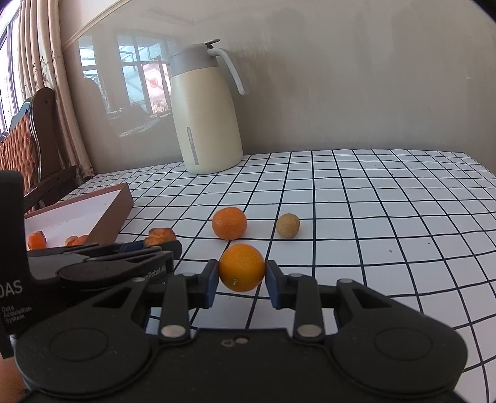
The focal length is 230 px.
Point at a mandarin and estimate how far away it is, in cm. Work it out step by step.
Location: (229, 223)
Edges: (213, 230), (245, 217)
Size in pixels = √((245 - 213)² + (230 - 217)²) = 35 px
Actual size ≈ 3.9 cm
Depth = focal length × actual size / size in pixels = 230 × 3.9 / 35 = 25.6 cm
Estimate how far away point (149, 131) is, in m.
0.61
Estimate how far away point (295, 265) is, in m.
0.21
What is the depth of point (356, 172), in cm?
36.3
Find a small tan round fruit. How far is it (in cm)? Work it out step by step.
Location: (287, 225)
Edges: (287, 213), (287, 238)
Size in pixels = 238 - 213 = 25 px
Actual size ≈ 2.7 cm
Depth = focal length × actual size / size in pixels = 230 × 2.7 / 25 = 24.8 cm
